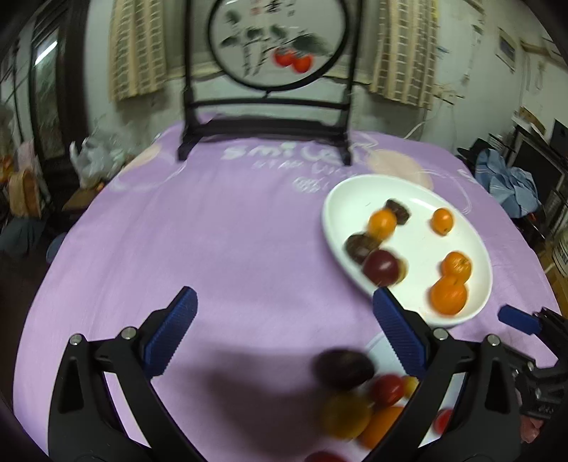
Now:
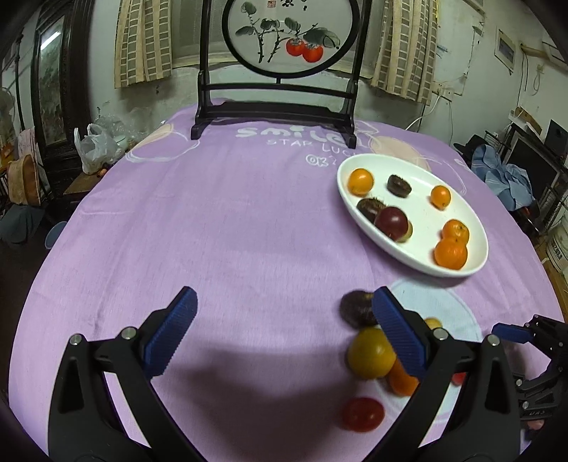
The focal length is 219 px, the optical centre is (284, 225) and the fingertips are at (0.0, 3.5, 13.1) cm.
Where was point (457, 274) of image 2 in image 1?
[455, 321]
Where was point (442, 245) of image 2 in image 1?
[440, 287]
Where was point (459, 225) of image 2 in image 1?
[460, 259]
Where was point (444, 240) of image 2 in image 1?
[443, 280]
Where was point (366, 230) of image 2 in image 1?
[352, 278]
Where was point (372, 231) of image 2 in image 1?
[357, 282]
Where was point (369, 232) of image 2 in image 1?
[355, 281]
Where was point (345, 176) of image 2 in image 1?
[335, 207]
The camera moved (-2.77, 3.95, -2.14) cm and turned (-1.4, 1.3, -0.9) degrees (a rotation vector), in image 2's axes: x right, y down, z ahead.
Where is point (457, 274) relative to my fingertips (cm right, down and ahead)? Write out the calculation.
Same point in image 1: (455, 321)
Lens distortion: too large to triangulate
Estimated depth ≈ 17.0 cm
Right of the camera ≈ 18.1 cm
Down from the camera ≈ 5.1 cm
Offset = (right, down, depth) - fingertips = (18.1, 5.1, 17.0) - (0.0, 3.5, 13.1) = (18.1, 1.6, 3.9) cm
Would the fingertips close on that exact spot? no
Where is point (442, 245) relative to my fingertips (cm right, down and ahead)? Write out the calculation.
Same point in image 1: (440, 287)
Lens distortion: too large to triangulate
Estimated depth ≈ 20.2 cm
Right of the camera ≈ 18.1 cm
Down from the camera ≈ 2.3 cm
Offset = (right, down, depth) - fingertips = (18.1, 2.3, 20.2) - (0.0, 3.5, 13.1) = (18.1, -1.2, 7.1) cm
Would the fingertips close on that exact spot? no
